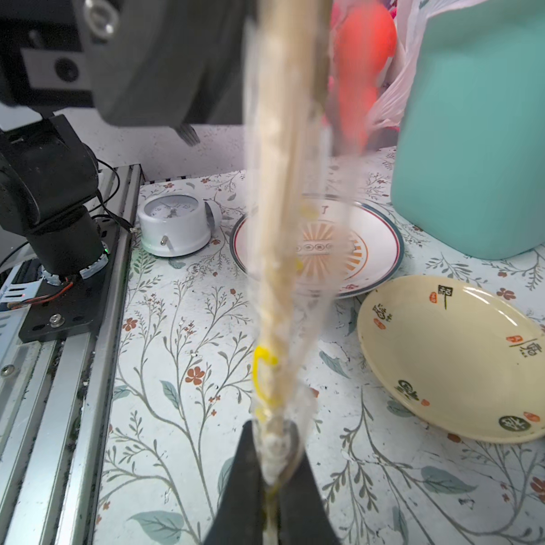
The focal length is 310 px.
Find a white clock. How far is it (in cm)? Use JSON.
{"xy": [179, 220], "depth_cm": 35.4}
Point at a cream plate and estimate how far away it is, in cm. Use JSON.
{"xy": [469, 364], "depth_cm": 25.0}
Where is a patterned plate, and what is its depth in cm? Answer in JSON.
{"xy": [379, 245], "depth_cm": 36.1}
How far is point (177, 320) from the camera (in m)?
0.302
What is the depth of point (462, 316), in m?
0.286
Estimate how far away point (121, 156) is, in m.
0.602
